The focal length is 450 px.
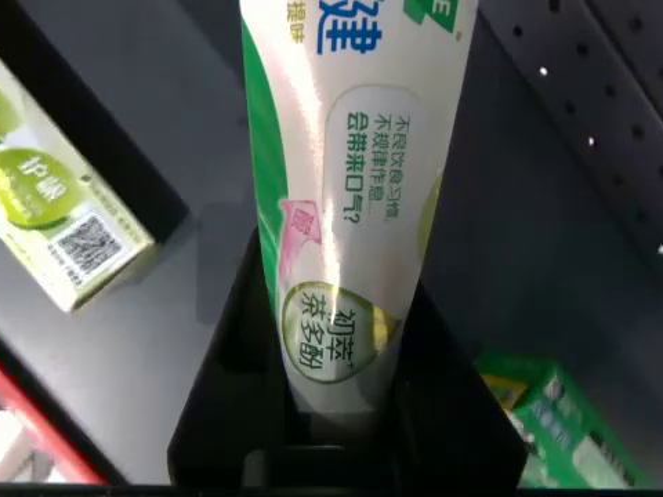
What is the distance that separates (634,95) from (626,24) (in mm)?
36

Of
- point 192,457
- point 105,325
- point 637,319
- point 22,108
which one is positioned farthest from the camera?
point 637,319

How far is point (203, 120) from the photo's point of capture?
226 mm

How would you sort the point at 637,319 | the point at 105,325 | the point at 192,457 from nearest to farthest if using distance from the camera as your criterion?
the point at 192,457, the point at 105,325, the point at 637,319

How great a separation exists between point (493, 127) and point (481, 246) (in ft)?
0.226

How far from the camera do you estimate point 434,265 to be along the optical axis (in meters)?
0.259

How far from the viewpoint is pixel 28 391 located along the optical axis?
192 millimetres

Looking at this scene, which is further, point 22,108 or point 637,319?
point 637,319

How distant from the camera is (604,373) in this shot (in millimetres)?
284

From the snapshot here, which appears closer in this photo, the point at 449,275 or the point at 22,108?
the point at 22,108

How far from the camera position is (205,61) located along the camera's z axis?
0.743ft

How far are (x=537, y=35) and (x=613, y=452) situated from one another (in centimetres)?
20.9

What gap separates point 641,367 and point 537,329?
0.073 m

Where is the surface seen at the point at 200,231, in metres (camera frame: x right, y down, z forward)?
(-0.066, -0.009, 0.222)

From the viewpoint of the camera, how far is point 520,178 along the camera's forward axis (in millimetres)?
272

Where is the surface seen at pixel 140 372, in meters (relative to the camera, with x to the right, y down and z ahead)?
(-0.091, 0.059, 0.207)

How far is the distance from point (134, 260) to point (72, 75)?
110mm

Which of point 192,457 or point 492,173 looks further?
point 492,173

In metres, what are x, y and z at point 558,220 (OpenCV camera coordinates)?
(0.132, -0.017, 0.277)

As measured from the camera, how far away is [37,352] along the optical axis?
0.193 meters

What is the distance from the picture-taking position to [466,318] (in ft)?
0.860

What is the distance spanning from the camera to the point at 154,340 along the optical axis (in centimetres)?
21.0

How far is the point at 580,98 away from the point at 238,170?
18.8 cm
